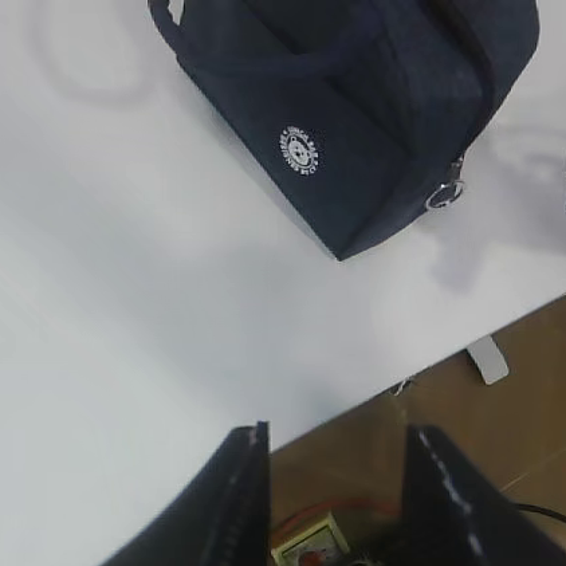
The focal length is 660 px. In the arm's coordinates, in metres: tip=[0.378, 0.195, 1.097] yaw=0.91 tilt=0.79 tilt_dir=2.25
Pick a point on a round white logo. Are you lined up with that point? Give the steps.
Round white logo: at (298, 149)
Spot straight below the gripper: (212, 546)
Gap right in the image ≈ 0.034 m
Gap up in the image ≈ 0.248 m
Image right, in the arm's axes = (cos(yaw), sin(yaw)) = (cos(0.91), sin(0.91)) = (0.614, 0.790)
Image up, in the arm's axes = (-sin(yaw), cos(yaw)) = (-0.790, 0.614)
Move = gap right * image right + gap up * image up = 0.034 * (0.614, 0.790) + 0.248 * (-0.790, 0.614) = (-0.175, 0.179) m
New position = tip + move = (0.378, 0.195) + (-0.175, 0.179) = (0.203, 0.374) m
Distance to move = sqrt((-0.175)^2 + 0.179^2) = 0.250 m
Lined up (within 0.02 m)? 0.250 >= 0.02, so no
